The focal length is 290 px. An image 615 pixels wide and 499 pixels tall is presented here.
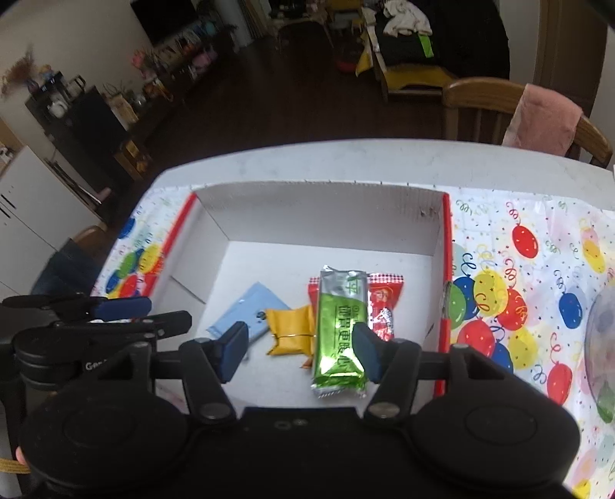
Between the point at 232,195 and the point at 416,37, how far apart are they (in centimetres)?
157.6

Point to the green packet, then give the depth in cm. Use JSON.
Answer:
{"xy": [338, 326], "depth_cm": 24.7}

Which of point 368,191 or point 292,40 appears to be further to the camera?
point 292,40

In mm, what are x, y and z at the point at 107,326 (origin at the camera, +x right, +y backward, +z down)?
(-116, -140, 39)

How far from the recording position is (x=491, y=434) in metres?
0.04

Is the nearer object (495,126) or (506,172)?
(506,172)

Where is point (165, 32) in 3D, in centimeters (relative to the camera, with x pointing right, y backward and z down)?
(-165.8, -234.9, -280.0)

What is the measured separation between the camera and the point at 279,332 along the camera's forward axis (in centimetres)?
29.3

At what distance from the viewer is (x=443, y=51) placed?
44.73 inches

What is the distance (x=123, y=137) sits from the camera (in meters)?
1.88

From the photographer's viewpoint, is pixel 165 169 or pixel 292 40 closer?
pixel 165 169

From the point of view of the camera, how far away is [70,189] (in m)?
1.50

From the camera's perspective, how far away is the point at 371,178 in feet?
1.30

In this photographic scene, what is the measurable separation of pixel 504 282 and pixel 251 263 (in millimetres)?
319

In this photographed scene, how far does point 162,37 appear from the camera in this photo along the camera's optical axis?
2331 mm

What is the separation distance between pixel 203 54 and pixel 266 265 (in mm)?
3728

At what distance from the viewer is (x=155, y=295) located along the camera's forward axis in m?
0.27

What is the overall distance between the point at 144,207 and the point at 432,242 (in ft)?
1.74

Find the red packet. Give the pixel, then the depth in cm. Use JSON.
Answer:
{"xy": [384, 303], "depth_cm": 27.0}
